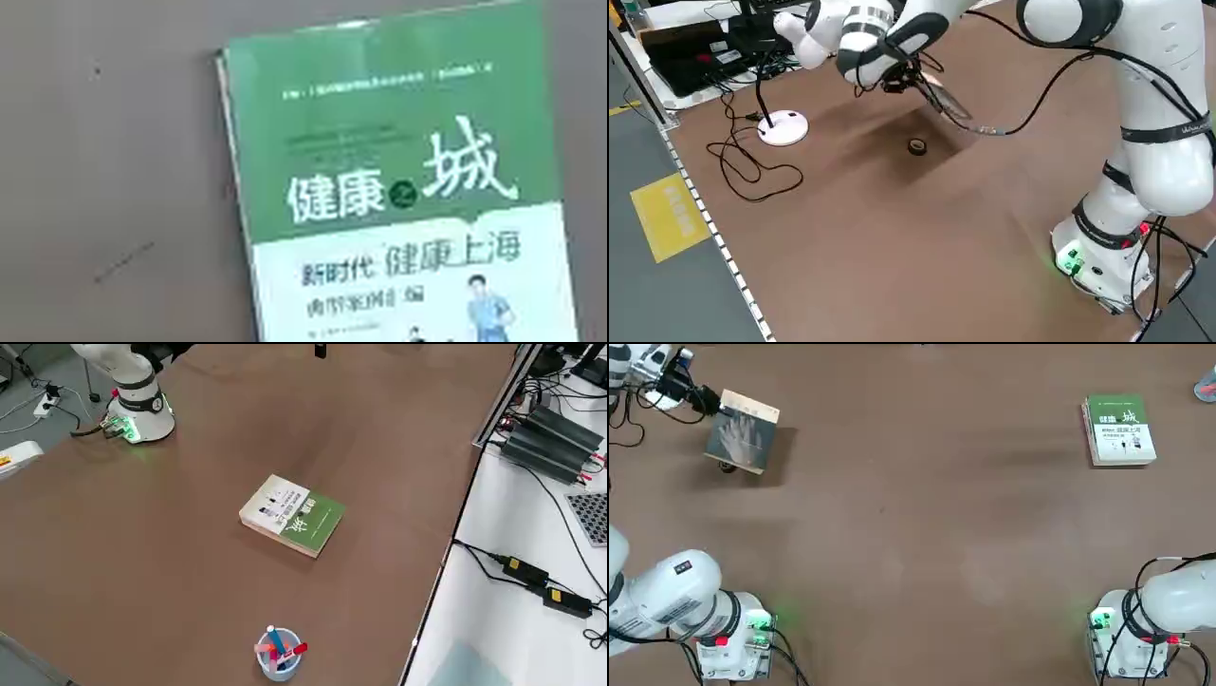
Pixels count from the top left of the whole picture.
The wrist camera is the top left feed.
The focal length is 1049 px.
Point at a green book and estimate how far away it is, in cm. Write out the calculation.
Location: (406, 227)
Endpoints: (247, 256), (562, 213)
Apparent size = √((562 − 247)² + (256 − 213)²) = 318 px
Actual size ≈ 17.5 cm
Depth = focal length × actual size ÷ apparent size = 1049 × 17.5 ÷ 318 = 57.7 cm
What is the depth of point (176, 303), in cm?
61.4
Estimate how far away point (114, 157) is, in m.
0.610
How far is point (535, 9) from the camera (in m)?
0.567
